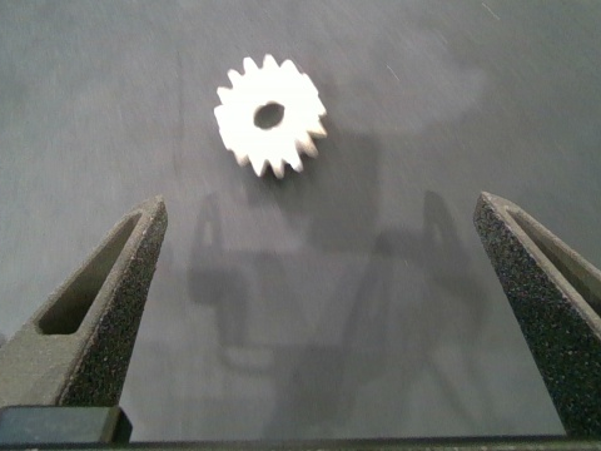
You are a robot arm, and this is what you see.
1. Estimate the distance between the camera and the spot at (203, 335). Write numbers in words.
Two hundred five millimetres.
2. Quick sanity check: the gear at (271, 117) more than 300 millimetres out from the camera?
No.
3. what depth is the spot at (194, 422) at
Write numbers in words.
Two hundred fifteen millimetres.
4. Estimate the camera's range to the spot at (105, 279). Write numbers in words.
Ninety-one millimetres.
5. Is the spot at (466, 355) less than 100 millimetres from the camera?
No.
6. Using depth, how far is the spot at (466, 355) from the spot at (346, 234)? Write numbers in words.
Eighty-three millimetres.
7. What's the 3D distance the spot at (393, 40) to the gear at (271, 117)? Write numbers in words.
Sixty-two millimetres.
